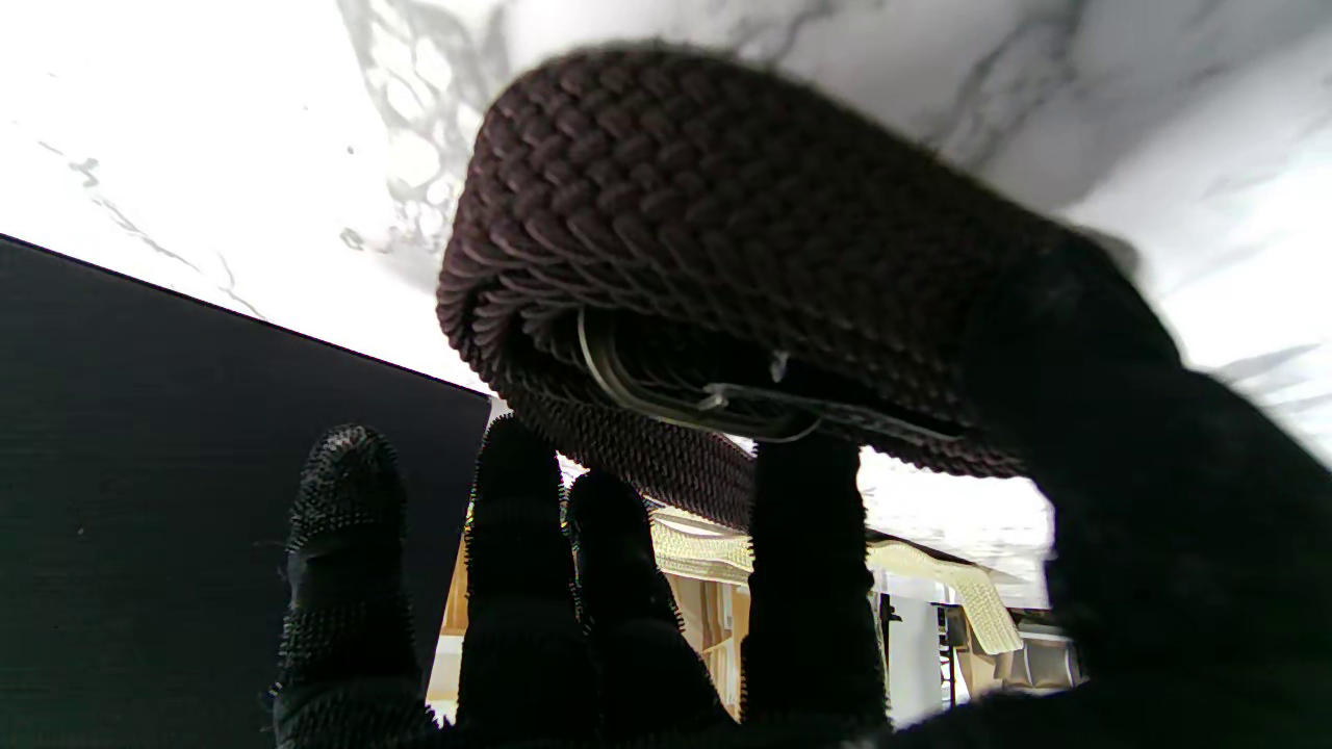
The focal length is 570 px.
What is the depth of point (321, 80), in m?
0.086
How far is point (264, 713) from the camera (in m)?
0.146
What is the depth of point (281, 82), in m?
0.087
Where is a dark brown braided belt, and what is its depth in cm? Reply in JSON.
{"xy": [723, 258], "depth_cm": 7.2}
